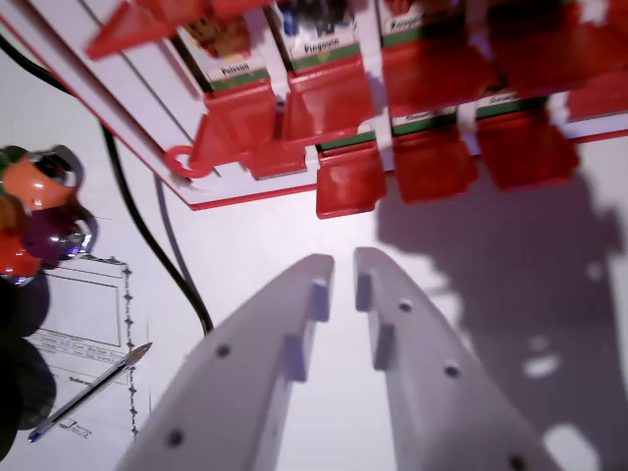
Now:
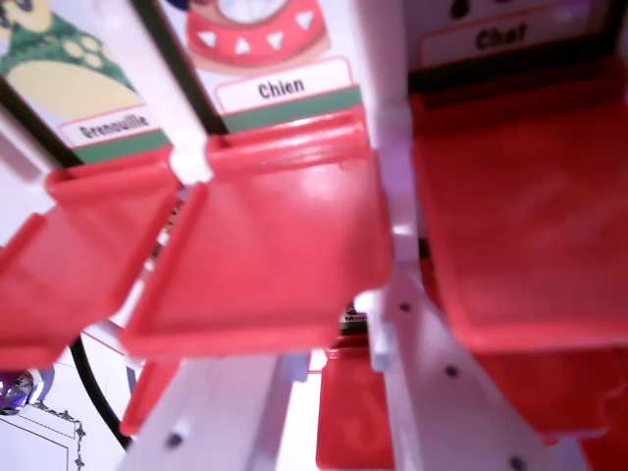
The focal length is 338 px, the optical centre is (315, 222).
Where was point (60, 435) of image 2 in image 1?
[108, 277]
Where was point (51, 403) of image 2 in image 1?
[98, 253]
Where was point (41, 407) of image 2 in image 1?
[89, 258]
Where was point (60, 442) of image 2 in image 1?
[108, 283]
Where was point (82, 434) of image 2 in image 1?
[129, 273]
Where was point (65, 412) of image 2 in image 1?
[111, 258]
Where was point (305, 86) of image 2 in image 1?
out of view
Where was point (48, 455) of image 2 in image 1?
[98, 297]
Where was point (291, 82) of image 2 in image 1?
out of view
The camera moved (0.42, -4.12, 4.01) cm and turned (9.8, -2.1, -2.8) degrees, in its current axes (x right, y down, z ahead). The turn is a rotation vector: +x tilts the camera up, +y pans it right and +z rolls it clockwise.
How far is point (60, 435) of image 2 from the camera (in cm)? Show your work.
Match in image 1: (108, 277)
Lens distortion: small
Without the rotation = (108, 277) rotated by (-9.8, 2.1, 2.8) degrees = (113, 326)
Shift in y = 326 − 435 = -109 px
Pixels from centre = 326 − 222 = 104 px
Depth = (focal length × move down − pixels from centre × move ahead) ÷ shift = (338 × (-4.12) − 104 × 4.01) ÷ (-109) = (-1392.56 − 417.04) ÷ (-109) = -1809.6 ÷ (-109) = 16.6 cm
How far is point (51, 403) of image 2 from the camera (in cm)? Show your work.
Match in image 1: (98, 253)
Lens distortion: small
Without the rotation = (98, 253) rotated by (-9.8, 2.1, 2.8) degrees = (107, 301)
Shift in y = 301 − 403 = -102 px
Pixels from centre = 301 − 222 = 79 px
Depth = (focal length × move down − pixels from centre × move ahead) ÷ shift = (338 × (-4.12) − 79 × 4.01) ÷ (-102) = (-1392.56 − 316.79) ÷ (-102) = -1709.35 ÷ (-102) = 16.8 cm
